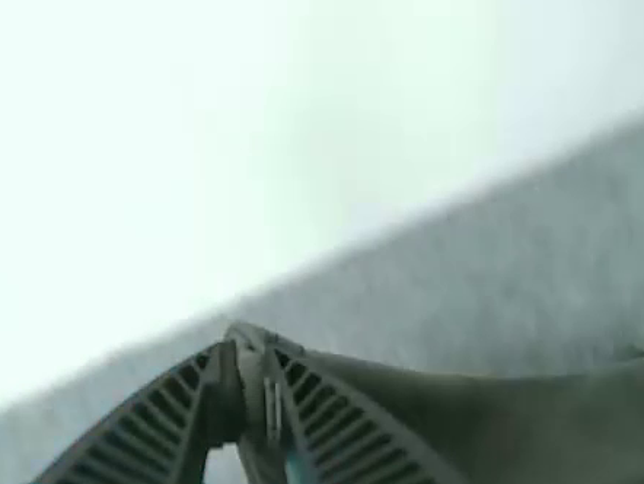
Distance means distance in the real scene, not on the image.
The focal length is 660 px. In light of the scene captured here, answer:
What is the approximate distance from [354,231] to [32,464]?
0.25 meters

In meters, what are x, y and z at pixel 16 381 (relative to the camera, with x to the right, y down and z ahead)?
(-0.203, 0.093, 0.430)

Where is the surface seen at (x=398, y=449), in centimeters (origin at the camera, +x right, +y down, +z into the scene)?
(1.1, 3.0, 9.7)

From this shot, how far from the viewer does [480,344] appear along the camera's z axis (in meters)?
0.39

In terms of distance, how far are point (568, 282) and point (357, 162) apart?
0.15 metres

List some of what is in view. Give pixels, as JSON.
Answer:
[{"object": "olive shirt", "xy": [550, 439]}]

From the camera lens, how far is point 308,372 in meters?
0.12

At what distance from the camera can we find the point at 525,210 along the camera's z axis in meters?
0.44

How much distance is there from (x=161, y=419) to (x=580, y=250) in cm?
36.7

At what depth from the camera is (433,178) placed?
451 mm

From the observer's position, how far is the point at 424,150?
1.479 feet

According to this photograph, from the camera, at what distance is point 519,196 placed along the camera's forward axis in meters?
0.44

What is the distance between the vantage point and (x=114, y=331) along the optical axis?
0.43m

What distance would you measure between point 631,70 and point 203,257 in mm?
323

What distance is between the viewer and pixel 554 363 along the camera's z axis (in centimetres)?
38.6
